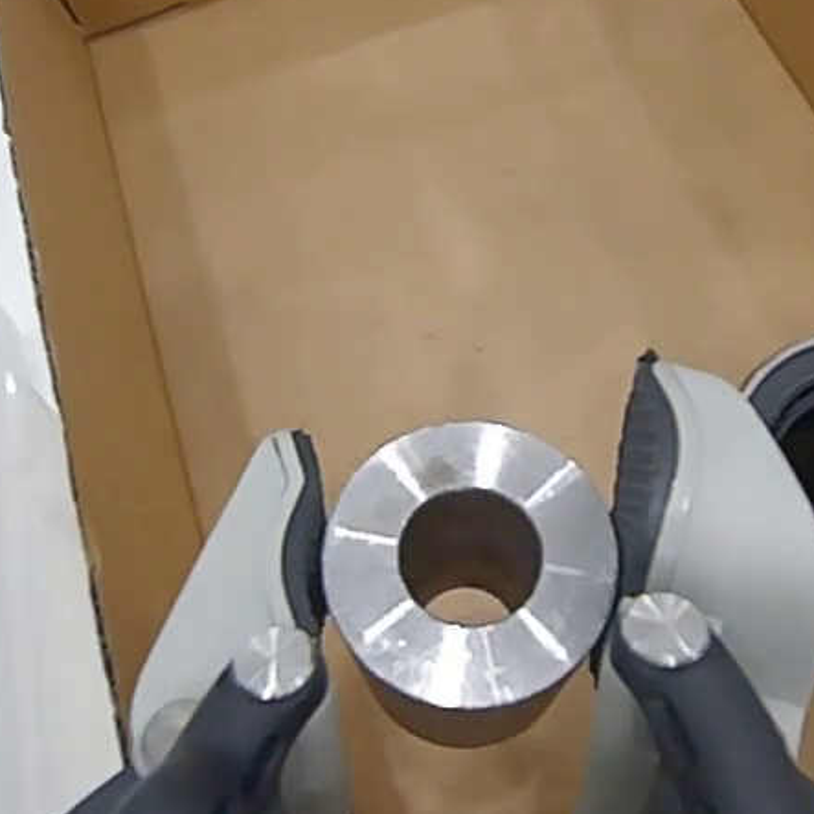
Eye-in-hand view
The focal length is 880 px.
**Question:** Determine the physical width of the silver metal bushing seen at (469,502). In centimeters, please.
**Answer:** 4 cm.

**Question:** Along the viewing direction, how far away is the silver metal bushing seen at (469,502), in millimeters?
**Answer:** 116 mm.

